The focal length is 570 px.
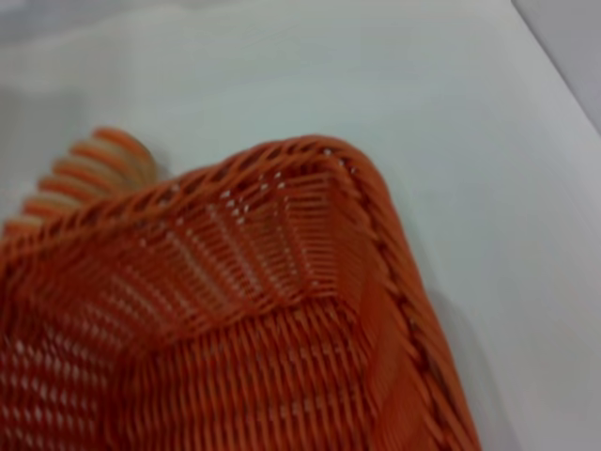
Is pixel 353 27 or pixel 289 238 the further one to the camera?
pixel 353 27

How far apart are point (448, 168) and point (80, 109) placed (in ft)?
0.944

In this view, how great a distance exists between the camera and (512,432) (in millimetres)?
292

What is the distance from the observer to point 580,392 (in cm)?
29.9

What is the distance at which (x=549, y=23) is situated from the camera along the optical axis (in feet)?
1.322

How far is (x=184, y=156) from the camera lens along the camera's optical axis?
41.0cm

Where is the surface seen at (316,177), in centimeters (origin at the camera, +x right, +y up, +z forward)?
(0.5, 2.5, 28.1)

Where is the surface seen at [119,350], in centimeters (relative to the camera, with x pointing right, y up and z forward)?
(-10.7, -7.1, 32.8)

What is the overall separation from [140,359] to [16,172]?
193 mm

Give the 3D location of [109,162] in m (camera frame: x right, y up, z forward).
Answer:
(-0.130, 0.043, 0.376)

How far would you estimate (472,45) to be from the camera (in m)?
0.436

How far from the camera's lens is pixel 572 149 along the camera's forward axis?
1.236ft

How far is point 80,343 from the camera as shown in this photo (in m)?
0.312

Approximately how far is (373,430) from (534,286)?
12.7cm

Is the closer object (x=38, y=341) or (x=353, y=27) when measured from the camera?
(x=38, y=341)

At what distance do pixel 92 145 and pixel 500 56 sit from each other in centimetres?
30.0

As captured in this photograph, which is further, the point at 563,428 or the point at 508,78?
the point at 508,78

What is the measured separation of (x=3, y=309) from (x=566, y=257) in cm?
30.8

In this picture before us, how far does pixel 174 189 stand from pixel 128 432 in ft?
0.449

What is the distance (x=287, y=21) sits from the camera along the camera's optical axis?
471 mm

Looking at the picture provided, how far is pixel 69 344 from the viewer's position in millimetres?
308
